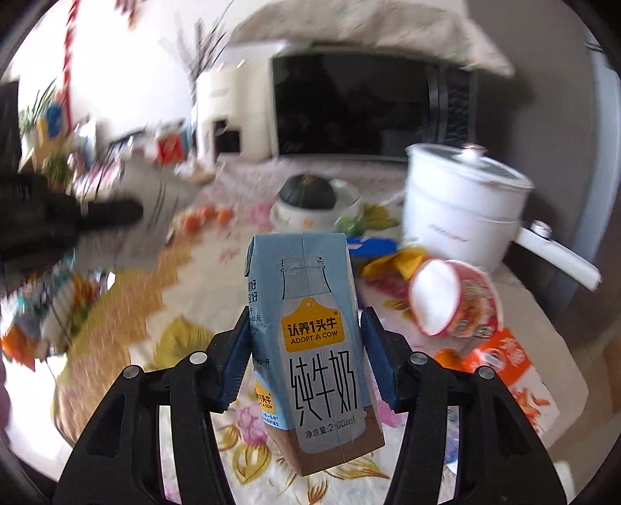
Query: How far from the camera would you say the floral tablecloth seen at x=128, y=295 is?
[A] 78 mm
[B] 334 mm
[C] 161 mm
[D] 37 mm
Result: [B] 334 mm
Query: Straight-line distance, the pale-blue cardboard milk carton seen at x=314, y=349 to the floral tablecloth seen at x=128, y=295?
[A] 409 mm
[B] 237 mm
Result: [A] 409 mm
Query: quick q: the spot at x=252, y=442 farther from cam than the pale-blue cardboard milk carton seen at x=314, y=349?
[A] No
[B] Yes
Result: [B] Yes
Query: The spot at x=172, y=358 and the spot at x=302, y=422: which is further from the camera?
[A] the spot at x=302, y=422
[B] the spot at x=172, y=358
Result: [B] the spot at x=172, y=358
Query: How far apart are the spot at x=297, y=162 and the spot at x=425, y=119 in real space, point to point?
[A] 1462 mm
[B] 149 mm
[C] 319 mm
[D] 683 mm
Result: [C] 319 mm
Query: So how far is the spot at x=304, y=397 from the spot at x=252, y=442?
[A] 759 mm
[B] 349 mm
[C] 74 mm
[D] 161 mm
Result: [D] 161 mm
